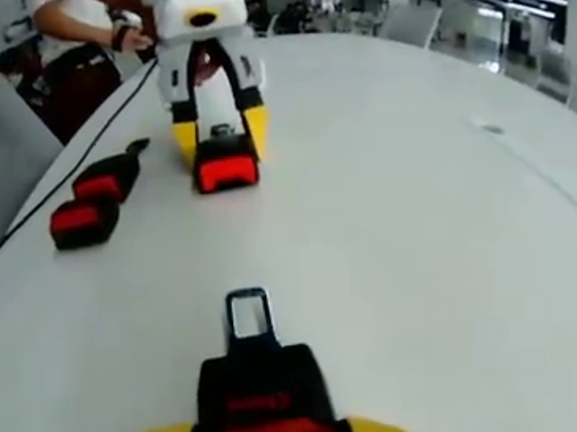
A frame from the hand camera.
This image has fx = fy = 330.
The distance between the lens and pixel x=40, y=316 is 167 mm.
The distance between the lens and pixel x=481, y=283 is 179 mm.
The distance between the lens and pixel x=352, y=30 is 5115 mm.
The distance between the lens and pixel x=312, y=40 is 1260 mm.
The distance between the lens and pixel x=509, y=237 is 214 mm.
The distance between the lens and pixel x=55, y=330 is 158 mm.
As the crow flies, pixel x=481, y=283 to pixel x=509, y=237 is 66 mm.
